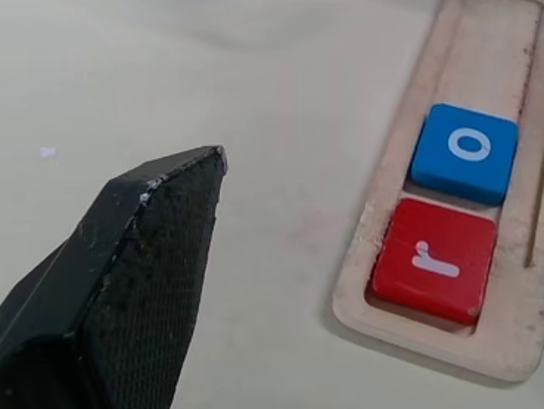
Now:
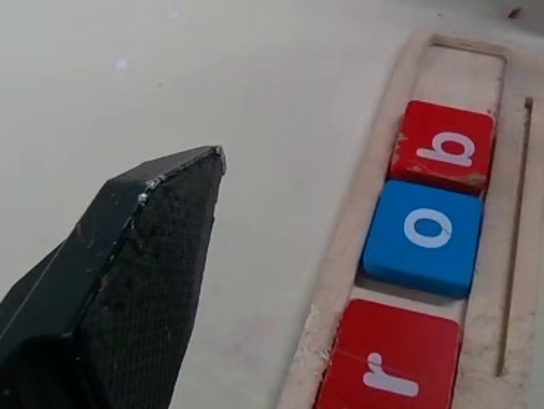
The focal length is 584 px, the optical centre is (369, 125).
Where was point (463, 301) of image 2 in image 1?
[498, 207]
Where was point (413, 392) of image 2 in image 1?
[454, 273]
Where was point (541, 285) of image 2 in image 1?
out of view
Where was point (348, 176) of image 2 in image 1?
[396, 100]
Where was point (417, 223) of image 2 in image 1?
[460, 140]
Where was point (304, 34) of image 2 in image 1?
out of view
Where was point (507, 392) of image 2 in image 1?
[534, 280]
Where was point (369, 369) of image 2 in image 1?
[417, 254]
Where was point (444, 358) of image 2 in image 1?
[481, 248]
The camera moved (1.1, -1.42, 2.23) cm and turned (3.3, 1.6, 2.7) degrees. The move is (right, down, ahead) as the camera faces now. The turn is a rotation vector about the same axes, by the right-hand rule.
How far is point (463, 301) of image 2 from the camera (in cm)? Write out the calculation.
In image 1: (498, 207)
Lens distortion: small
With the camera's turn undone = (498, 207) rotated by (-3.3, -1.6, -2.7) degrees = (487, 235)
Shift in y = 235 − 301 = -66 px
Pixels from centre = 235 − 125 = 110 px
Depth = (focal length × move down − pixels from centre × move ahead) ÷ shift = (584 × (-1.42) − 110 × 2.23) ÷ (-66) = (-829.28 − 245.3) ÷ (-66) = -1074.58 ÷ (-66) = 16.3 cm
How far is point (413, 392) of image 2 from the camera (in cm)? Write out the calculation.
In image 1: (454, 273)
Lens distortion: small
With the camera's turn undone = (454, 273) rotated by (-3.3, -1.6, -2.7) degrees = (446, 305)
Shift in y = 305 − 392 = -87 px
Pixels from centre = 305 − 125 = 180 px
Depth = (focal length × move down − pixels from centre × move ahead) ÷ shift = (584 × (-1.42) − 180 × 2.23) ÷ (-87) = (-829.28 − 401.4) ÷ (-87) = -1230.68 ÷ (-87) = 14.1 cm
